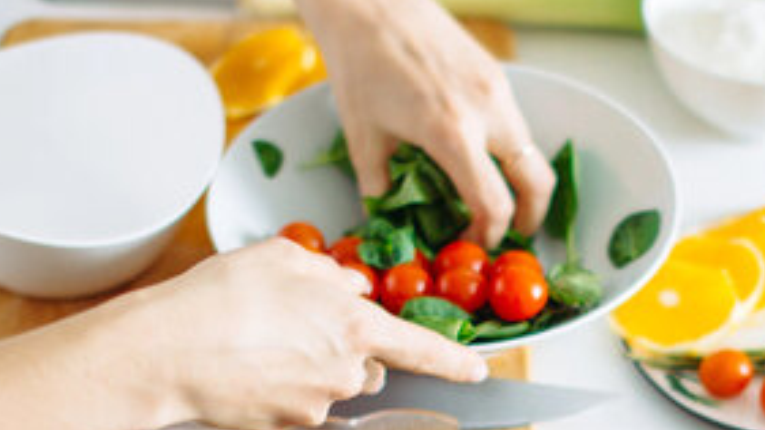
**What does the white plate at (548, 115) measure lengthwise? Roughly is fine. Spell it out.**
Twenty-two centimetres

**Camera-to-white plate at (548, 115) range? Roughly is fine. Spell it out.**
One hundred thirty-four centimetres

